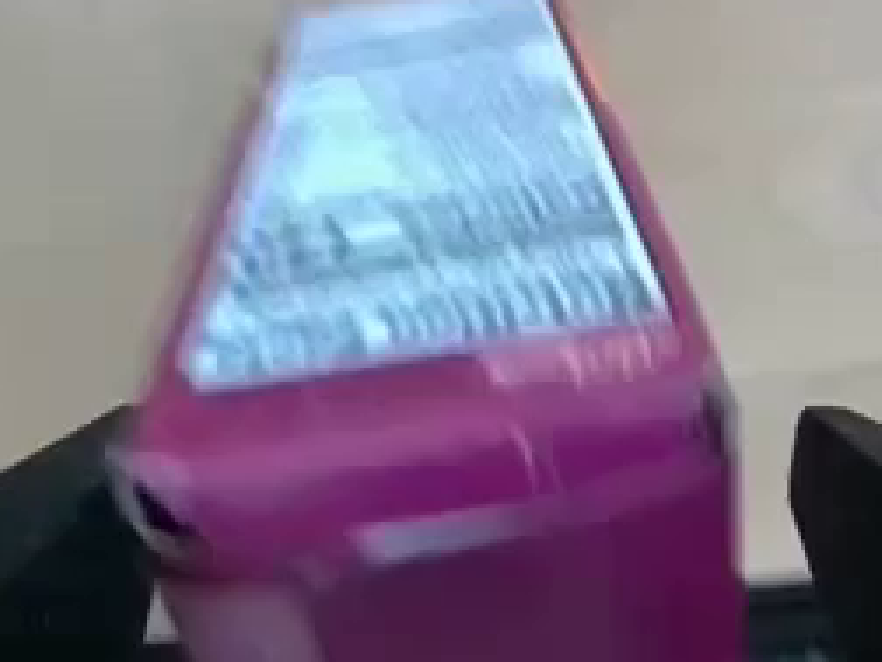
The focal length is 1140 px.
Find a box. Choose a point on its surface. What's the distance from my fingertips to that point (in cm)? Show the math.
Where the fingertips would meet: at (497, 462), depth: about 11.0 cm
Box: at (428, 453), depth: about 8.0 cm
Forward = object depth - fingertip depth = 8.0 - 11.0 = -3.0 cm
Right of the fingertips: about -0.8 cm
Down from the fingertips: about -0.6 cm
Distance = sqrt(forward^2 + right^2 + down^2) = sqrt((-3.0)^2 + (-0.8)^2 + (-0.6)^2) = 3.2 cm
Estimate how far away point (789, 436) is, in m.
0.238
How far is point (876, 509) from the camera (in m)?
0.091
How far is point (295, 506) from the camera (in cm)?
8.1
